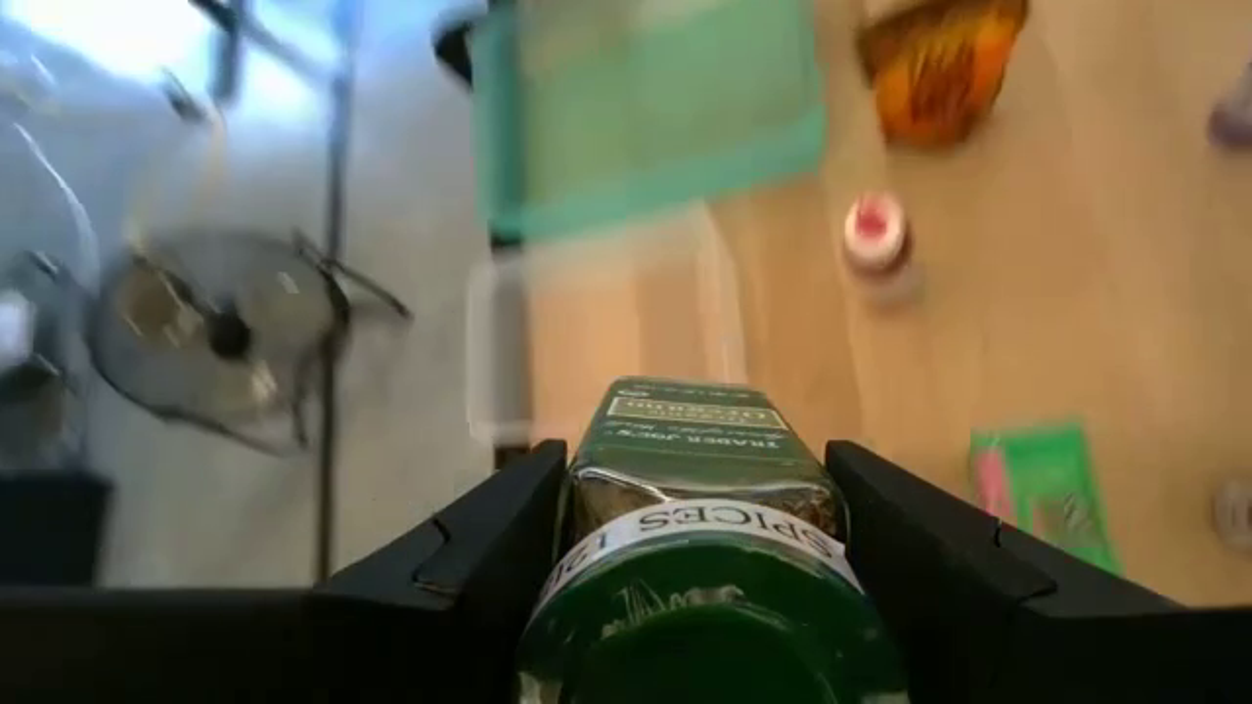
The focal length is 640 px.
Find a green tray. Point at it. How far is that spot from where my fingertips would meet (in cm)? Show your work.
Where the fingertips would meet: pixel (690, 469), depth ≈ 11.0 cm
Green tray: pixel (650, 106), depth ≈ 49.7 cm
Ahead = object depth − fingertip depth = 49.7 − 11.0 = 38.7 cm
Right of the fingertips ≈ 0.5 cm
Down from the fingertips ≈ -21.7 cm
Total distance = √(ahead² + right² + down²) = √(38.7² + 0.5² + (-21.7)²) = 44.4 cm
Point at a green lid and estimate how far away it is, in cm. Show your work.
Position in the image: (707, 607)
Opposite edges: (540, 603), (864, 599)
Apparent span = √((864 − 540)² + (603 − 599)²) = 324 px
True span ≈ 3.6 cm
Depth = focal length × true span / apparent span = 640 × 3.6 / 324 = 7.1 cm
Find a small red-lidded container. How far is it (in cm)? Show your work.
Position in the image: (875, 227)
Opposite edges: (843, 255), (912, 242)
Apparent span = √((912 − 843)² + (255 − 242)²) = 70 px
True span ≈ 3.3 cm
Depth = focal length × true span / apparent span = 640 × 3.3 / 70 = 30.2 cm
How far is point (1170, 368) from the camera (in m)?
0.321
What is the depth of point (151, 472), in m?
2.139
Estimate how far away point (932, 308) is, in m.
0.377
